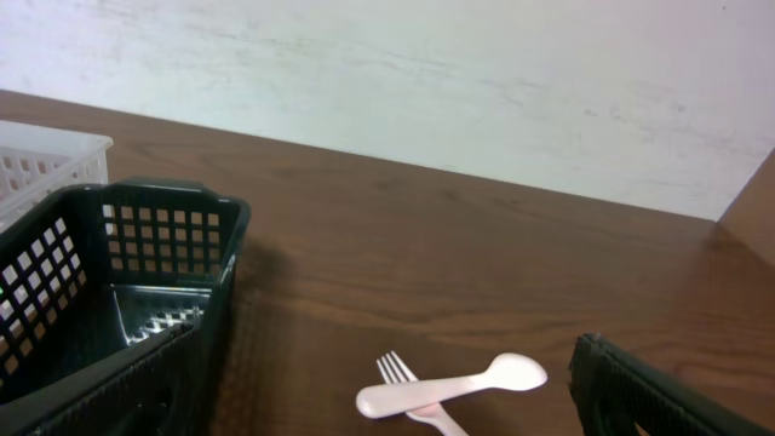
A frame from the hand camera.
the black basket @ (121, 279) sideways distance from gripper: 8in left
tool tip to the black basket @ (121, 279) along axis: 7in
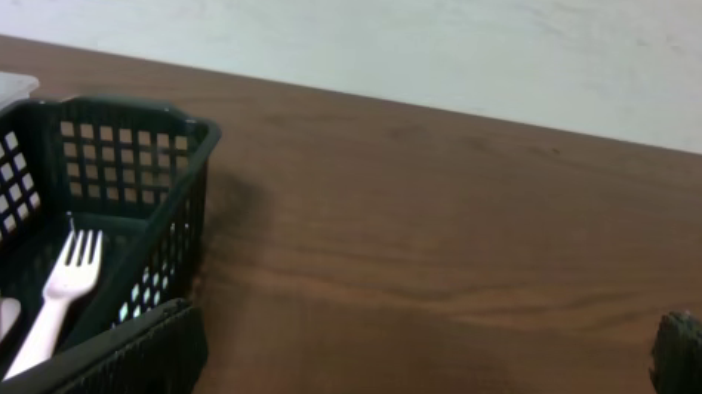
the black basket @ (104, 157) sideways distance from gripper: 9in left
tool tip to the black basket @ (104, 157) along axis: 9in
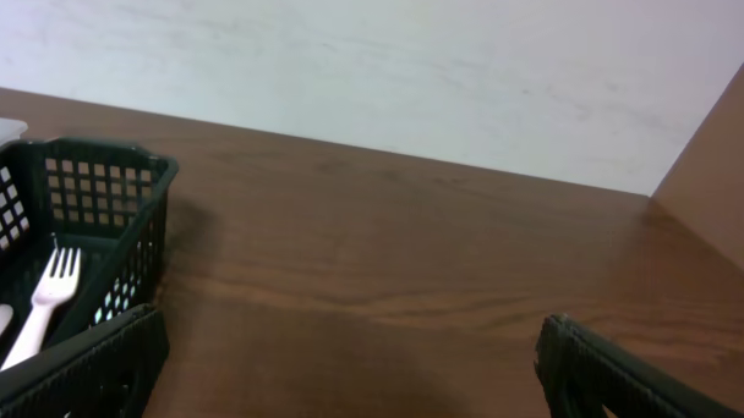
the fork @ (45, 289) sideways distance from gripper: 9in left
tool tip to the black basket @ (96, 204) along axis: 9in
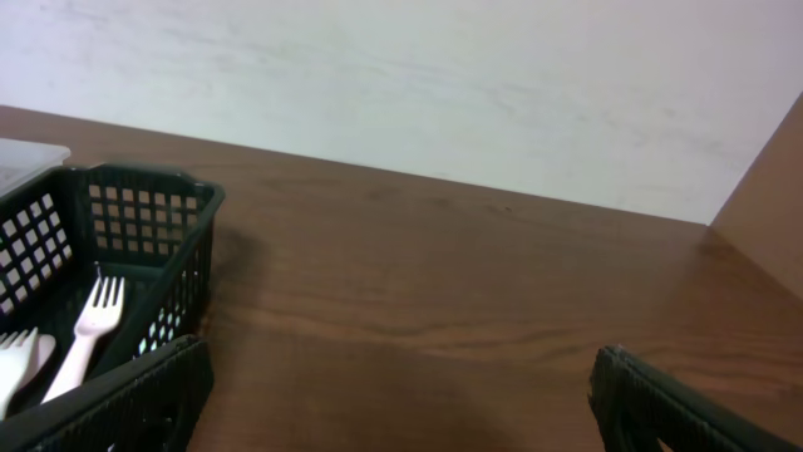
the white fork @ (87, 329) sideways distance from gripper: 8in left
tool tip to the white fork @ (87, 329) along axis: 6in
